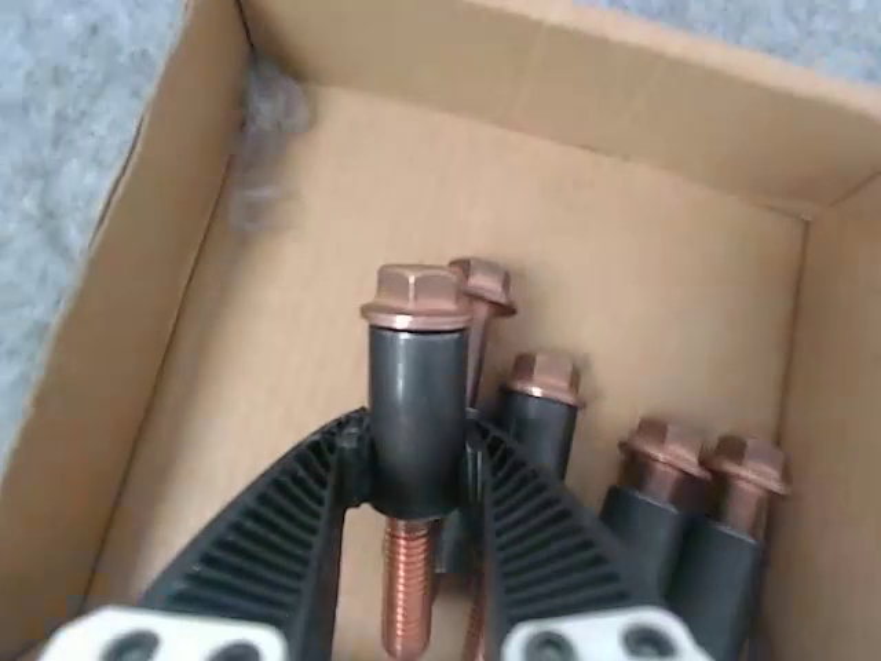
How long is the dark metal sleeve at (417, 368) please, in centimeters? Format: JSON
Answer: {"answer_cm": 3.5}
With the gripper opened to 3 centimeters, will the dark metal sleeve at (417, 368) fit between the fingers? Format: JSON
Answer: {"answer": true}
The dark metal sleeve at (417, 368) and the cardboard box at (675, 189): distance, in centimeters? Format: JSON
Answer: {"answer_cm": 12.0}
